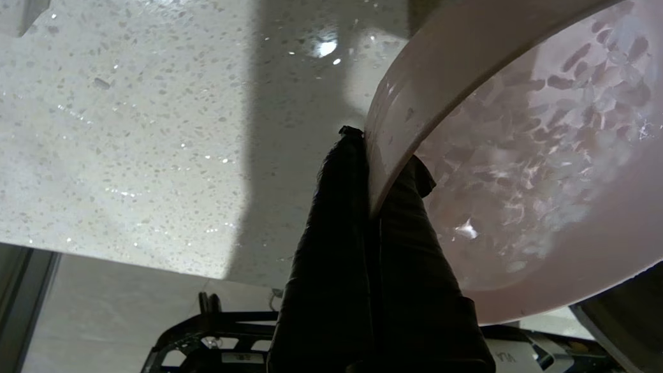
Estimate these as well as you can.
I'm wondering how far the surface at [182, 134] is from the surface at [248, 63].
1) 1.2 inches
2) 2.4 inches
2)
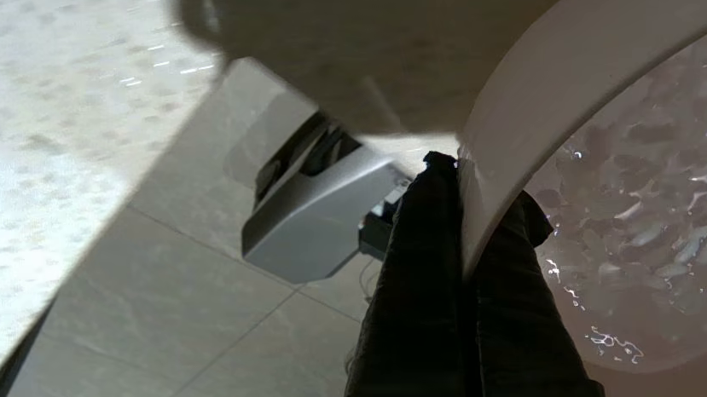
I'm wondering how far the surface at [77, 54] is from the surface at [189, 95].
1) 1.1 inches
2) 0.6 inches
1)
